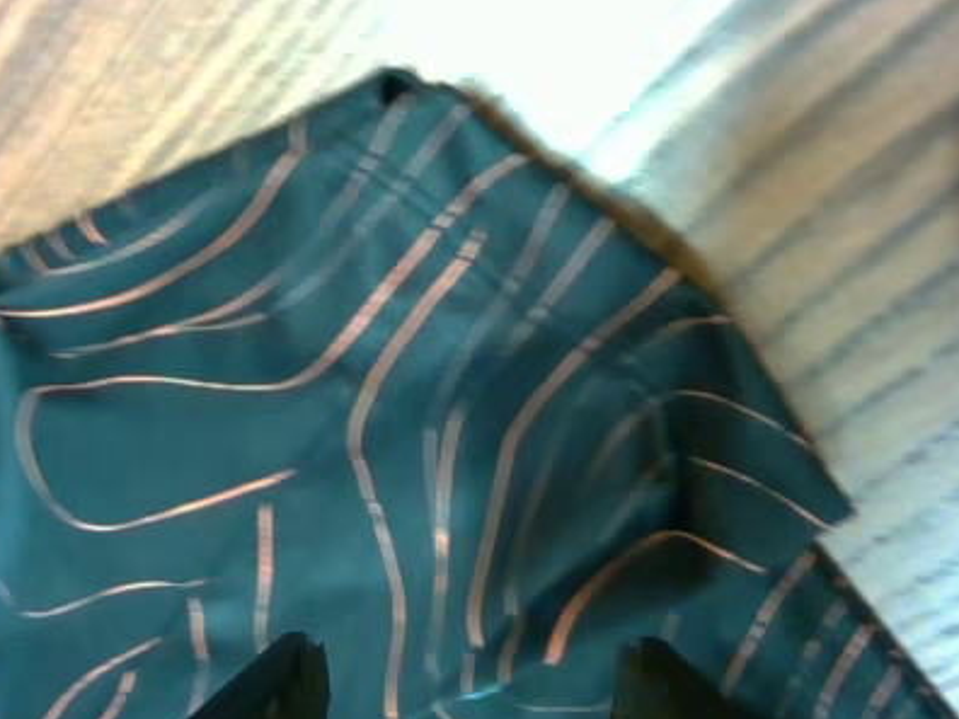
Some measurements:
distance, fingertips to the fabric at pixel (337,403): 7 cm
